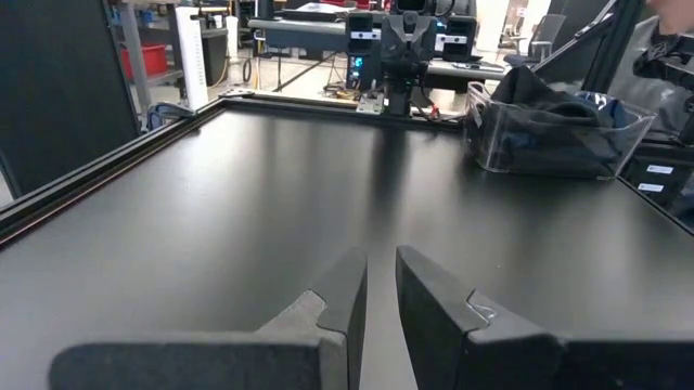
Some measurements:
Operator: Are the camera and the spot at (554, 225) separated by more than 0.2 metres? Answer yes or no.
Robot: yes
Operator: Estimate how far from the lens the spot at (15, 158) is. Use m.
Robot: about 1.296 metres
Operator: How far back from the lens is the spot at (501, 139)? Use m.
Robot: about 0.520 metres
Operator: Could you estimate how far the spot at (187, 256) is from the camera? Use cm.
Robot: about 31.9 centimetres
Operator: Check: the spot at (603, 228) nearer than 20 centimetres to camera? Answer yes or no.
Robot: no
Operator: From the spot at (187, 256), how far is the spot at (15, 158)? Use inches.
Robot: about 58.4 inches
